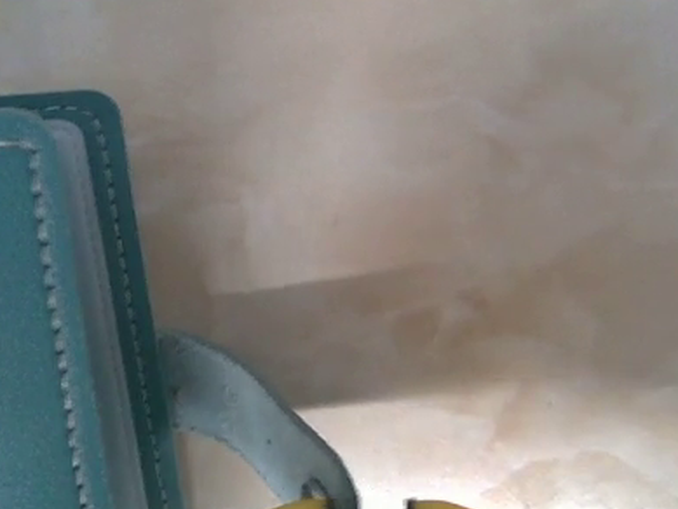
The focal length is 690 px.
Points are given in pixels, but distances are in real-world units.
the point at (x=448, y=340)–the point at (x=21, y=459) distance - 69mm.
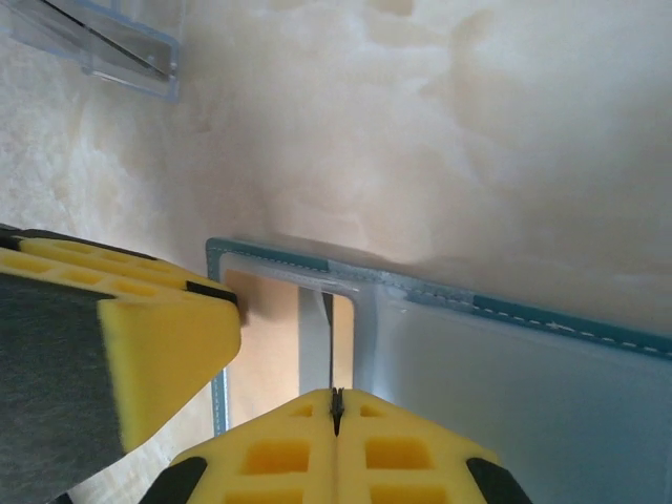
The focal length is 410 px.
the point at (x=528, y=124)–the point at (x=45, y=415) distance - 114mm.
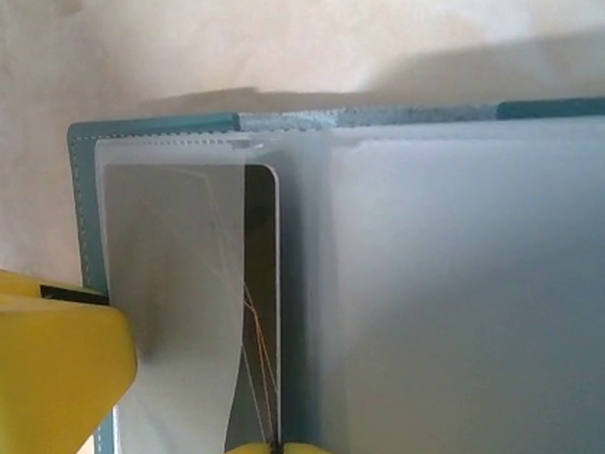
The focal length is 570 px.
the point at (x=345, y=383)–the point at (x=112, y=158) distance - 72mm.
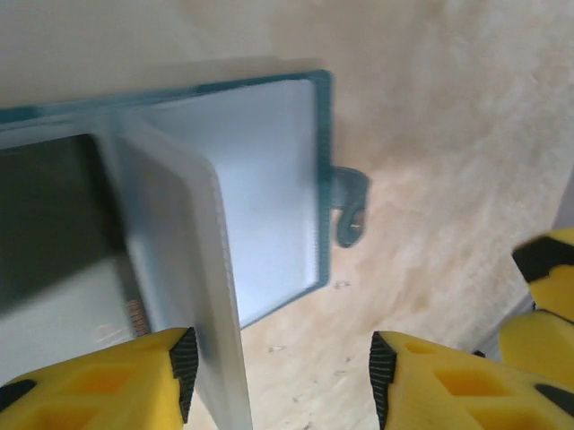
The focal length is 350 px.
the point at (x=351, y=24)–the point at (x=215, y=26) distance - 63mm.
